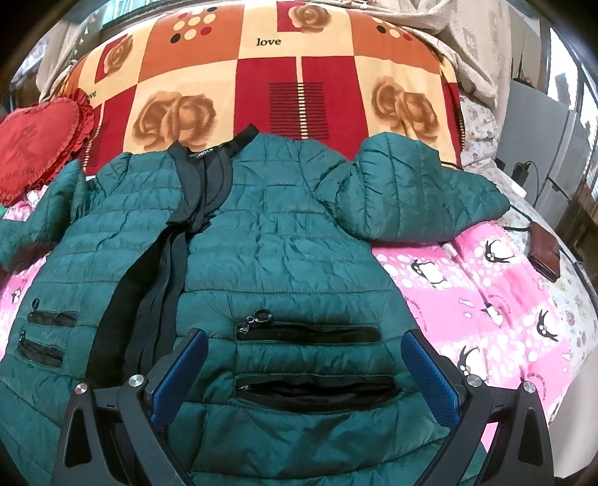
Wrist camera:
What's the distance to the dark green quilted jacket @ column 284, row 239 from the camera position, in cm? Answer in a sentence. Answer: Seen from the camera, the dark green quilted jacket @ column 284, row 239 lies at a depth of 25.4 cm.
what is distance of the spot at pixel column 365, row 343 to the camera
Measure in cm. Answer in a sentence. Answer: The range from the camera to the spot at pixel column 365, row 343 is 16.7 cm.
need distance the rose-patterned quilt @ column 299, row 82 to the spot at pixel column 365, row 343
Measure in cm. Answer in a sentence. Answer: Measured point to point, the rose-patterned quilt @ column 299, row 82 and the spot at pixel column 365, row 343 are 49.4 cm apart.
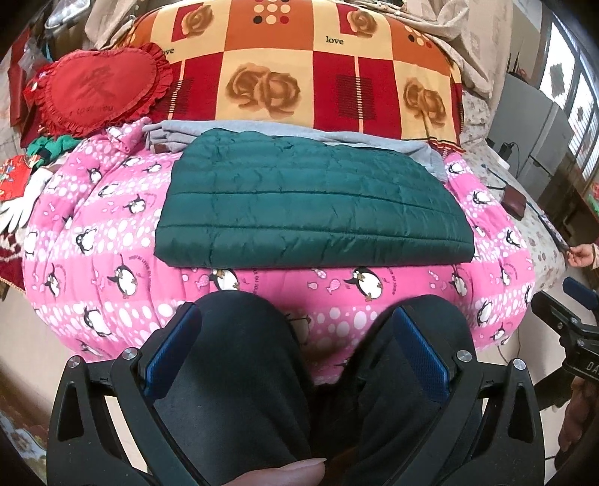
What's the distance to the red-orange rose blanket @ column 300, row 67 from the camera position, in cm? Answer in a sentence. Answer: Seen from the camera, the red-orange rose blanket @ column 300, row 67 lies at a depth of 51.4 cm.
what is distance of the dark green quilted jacket @ column 311, row 209 to the camera
Measure in cm. Answer in a sentence. Answer: The range from the camera to the dark green quilted jacket @ column 311, row 209 is 24.5 cm.
need distance the spot at pixel column 246, row 307 to the spot at pixel column 209, row 257
Measure in cm. Answer in a sentence. Answer: Measured point to point, the spot at pixel column 246, row 307 and the spot at pixel column 209, row 257 are 7.1 cm apart.
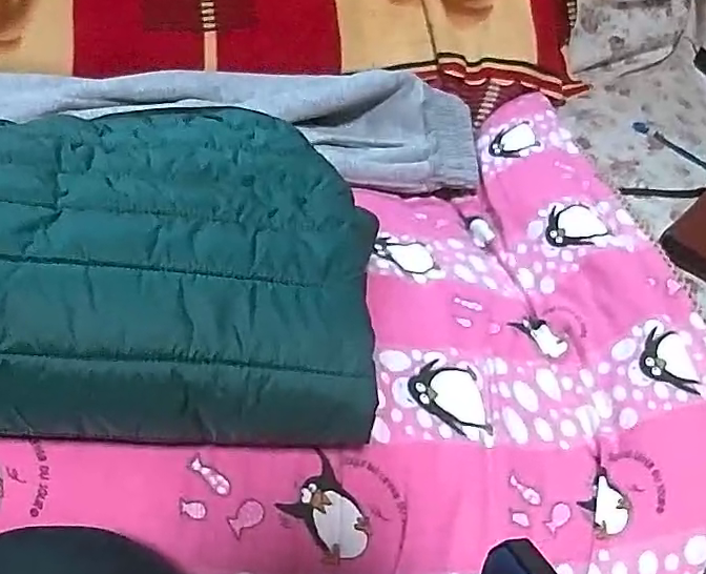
What's the distance to the spot at pixel column 434, row 491 from the camera position, in cm? Answer in a sentence. Answer: Seen from the camera, the spot at pixel column 434, row 491 lies at a depth of 33.0 cm.
what is distance of the spot at pixel column 12, row 233 to the camera
Measure in cm. Answer in a sentence. Answer: The range from the camera to the spot at pixel column 12, row 233 is 27.4 cm.
need distance the spot at pixel column 501, row 294 to the spot at pixel column 12, row 439
Measure in cm. Answer in a sentence. Answer: Measured point to point, the spot at pixel column 501, row 294 and the spot at pixel column 12, row 439 are 35.5 cm apart.
